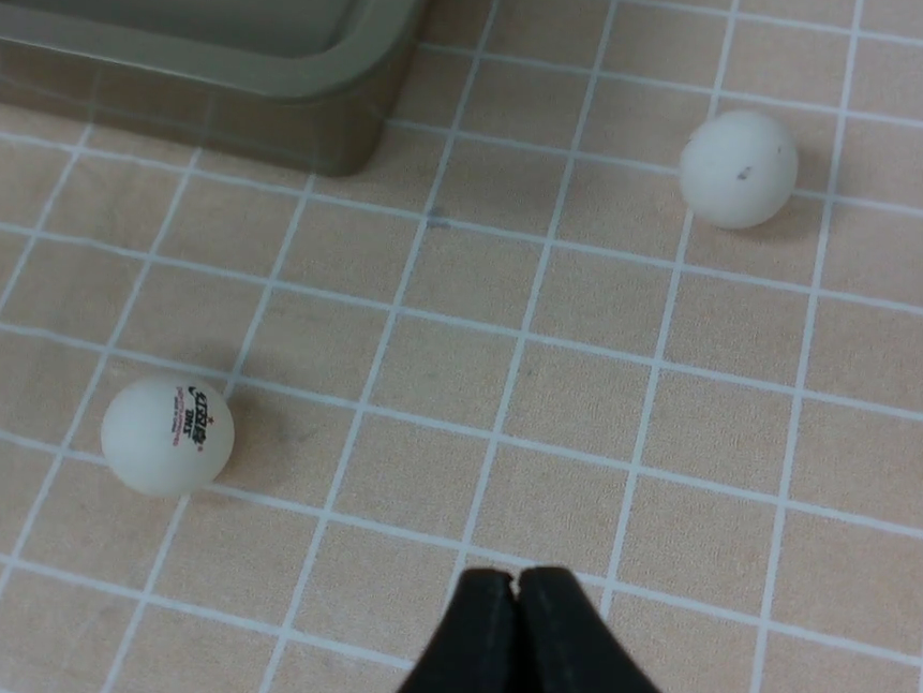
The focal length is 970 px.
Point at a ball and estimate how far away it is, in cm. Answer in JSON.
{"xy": [169, 422], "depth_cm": 29.6}
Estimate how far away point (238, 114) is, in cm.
32.9
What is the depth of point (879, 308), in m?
0.34
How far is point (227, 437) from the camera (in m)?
0.31
